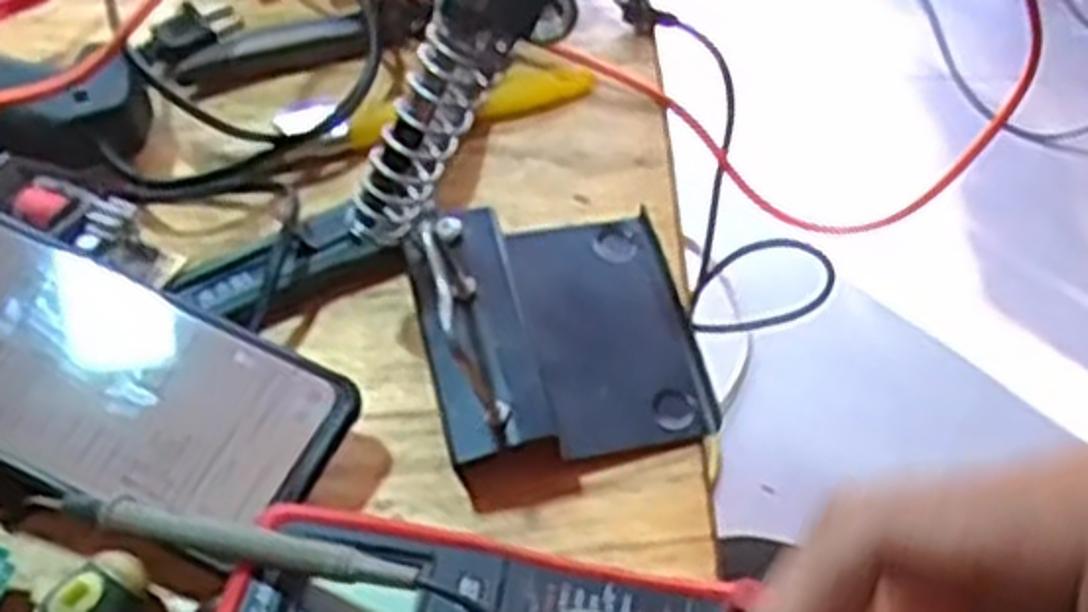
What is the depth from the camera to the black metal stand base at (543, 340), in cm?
48.9
